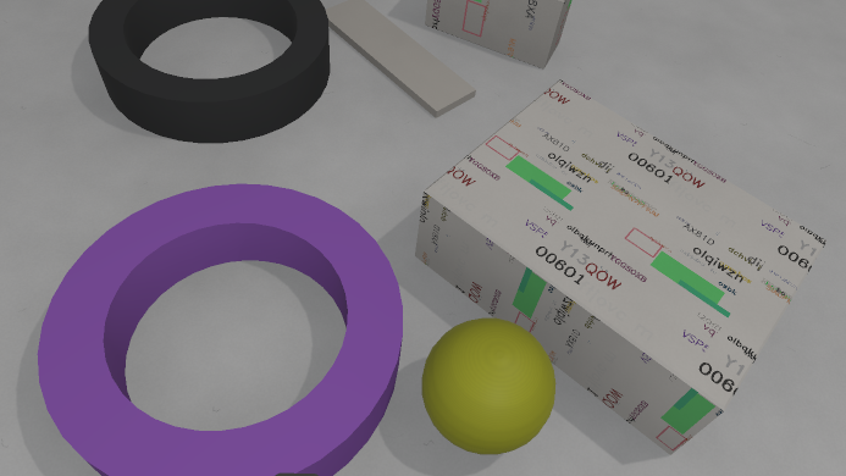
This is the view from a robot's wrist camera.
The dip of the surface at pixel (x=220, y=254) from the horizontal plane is 90°.
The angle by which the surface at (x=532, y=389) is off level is 38°.
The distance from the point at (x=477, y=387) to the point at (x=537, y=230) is 6.1 cm.
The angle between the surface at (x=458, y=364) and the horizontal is 36°.
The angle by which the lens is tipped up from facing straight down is 36°.
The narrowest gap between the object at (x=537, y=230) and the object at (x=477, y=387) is 1.1 cm.
